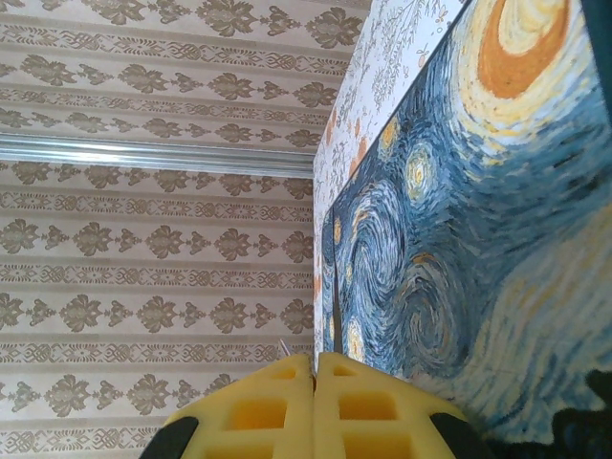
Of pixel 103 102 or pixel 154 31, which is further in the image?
pixel 103 102

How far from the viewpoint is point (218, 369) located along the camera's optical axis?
0.697m

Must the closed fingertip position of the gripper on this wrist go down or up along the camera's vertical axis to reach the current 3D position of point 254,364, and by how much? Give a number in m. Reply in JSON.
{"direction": "down", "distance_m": 0.222}

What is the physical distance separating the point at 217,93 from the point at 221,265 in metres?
0.328

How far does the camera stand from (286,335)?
0.731 m

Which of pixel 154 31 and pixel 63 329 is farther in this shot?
pixel 63 329

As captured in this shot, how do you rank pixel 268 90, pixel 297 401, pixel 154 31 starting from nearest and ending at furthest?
1. pixel 297 401
2. pixel 154 31
3. pixel 268 90

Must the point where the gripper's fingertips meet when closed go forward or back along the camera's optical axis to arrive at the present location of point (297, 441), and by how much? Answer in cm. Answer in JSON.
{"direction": "back", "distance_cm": 3.6}

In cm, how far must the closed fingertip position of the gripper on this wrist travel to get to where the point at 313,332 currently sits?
66.7

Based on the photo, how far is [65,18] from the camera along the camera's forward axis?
0.464 m

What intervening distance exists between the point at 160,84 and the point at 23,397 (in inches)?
22.91

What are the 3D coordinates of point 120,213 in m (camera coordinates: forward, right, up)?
(0.746, -0.377, 0.031)

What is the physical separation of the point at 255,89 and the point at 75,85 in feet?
0.937

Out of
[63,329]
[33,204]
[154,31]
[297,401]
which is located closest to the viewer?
[297,401]

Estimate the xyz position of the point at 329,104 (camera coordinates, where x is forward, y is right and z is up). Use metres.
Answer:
(0.639, 0.035, 0.213)

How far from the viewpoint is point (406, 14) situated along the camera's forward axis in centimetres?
29.6

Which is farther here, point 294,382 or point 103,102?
point 103,102

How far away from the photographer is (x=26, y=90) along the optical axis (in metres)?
0.598

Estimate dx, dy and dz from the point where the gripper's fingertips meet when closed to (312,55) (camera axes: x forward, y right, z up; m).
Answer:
(0.433, 0.004, 0.281)

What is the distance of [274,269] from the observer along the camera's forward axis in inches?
30.07

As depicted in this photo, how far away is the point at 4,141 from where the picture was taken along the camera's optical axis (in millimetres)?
719

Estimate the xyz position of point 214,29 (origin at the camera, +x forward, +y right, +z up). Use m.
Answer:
(0.480, -0.122, 0.259)

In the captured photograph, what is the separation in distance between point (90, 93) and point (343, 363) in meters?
0.684

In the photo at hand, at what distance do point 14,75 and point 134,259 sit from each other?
0.353 m

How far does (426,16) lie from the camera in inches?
10.24

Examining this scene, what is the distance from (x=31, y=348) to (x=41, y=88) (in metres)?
0.449

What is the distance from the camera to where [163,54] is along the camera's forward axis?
1.719 feet
